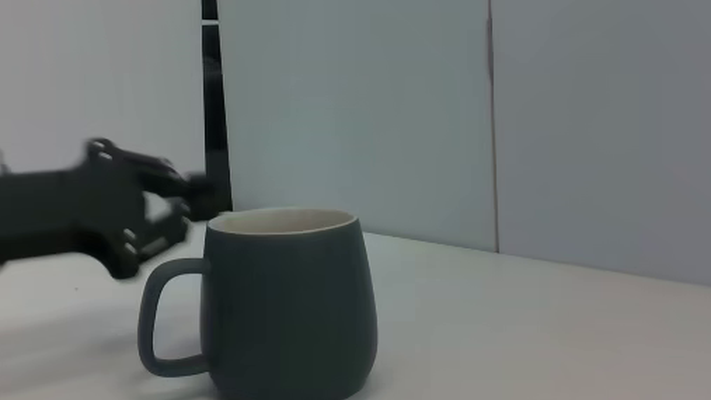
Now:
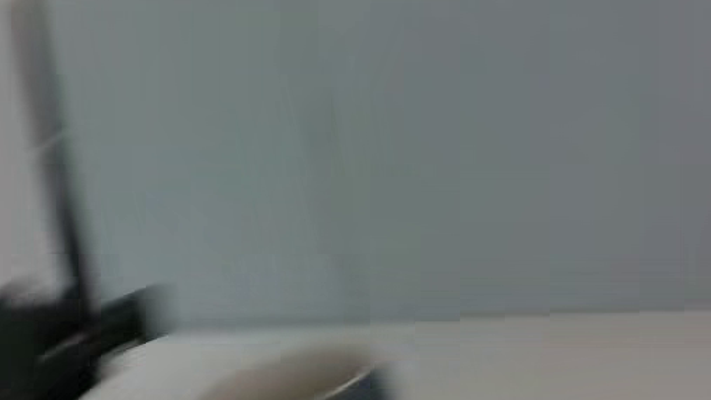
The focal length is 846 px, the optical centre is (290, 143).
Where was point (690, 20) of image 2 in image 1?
out of view
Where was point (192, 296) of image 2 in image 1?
[297, 208]
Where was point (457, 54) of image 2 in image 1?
out of view
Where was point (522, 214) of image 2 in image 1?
[664, 176]
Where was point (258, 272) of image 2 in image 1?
[368, 194]
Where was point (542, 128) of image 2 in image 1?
[705, 89]
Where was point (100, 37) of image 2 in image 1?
out of view
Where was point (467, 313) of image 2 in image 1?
[583, 268]
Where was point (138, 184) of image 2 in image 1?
[260, 90]
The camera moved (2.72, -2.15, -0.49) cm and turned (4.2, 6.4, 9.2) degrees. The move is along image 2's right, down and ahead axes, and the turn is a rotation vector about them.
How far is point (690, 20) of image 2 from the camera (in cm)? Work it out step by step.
Same point in image 1: out of view, so can't triangulate
Estimated depth ≈ 54.7 cm
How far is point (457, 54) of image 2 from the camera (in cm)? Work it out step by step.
Same point in image 1: out of view, so can't triangulate
Estimated depth ≈ 66.3 cm
